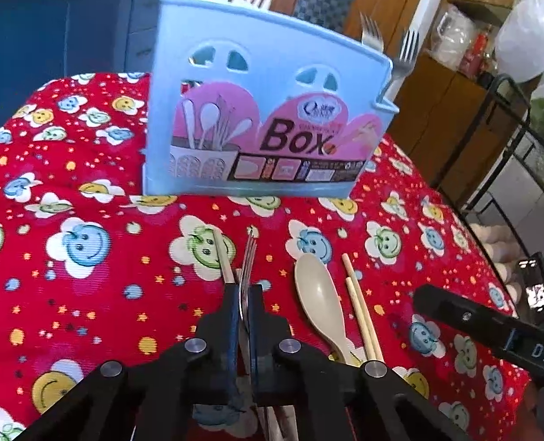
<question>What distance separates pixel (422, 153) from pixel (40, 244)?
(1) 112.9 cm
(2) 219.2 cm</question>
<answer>1</answer>
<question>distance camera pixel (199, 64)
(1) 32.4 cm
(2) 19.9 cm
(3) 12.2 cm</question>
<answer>3</answer>
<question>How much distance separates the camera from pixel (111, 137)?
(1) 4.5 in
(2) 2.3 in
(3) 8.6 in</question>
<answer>3</answer>
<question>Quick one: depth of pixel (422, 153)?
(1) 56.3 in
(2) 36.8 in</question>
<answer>2</answer>
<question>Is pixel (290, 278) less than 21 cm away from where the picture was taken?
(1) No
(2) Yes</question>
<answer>2</answer>
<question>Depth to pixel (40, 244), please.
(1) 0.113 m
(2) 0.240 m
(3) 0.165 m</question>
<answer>1</answer>
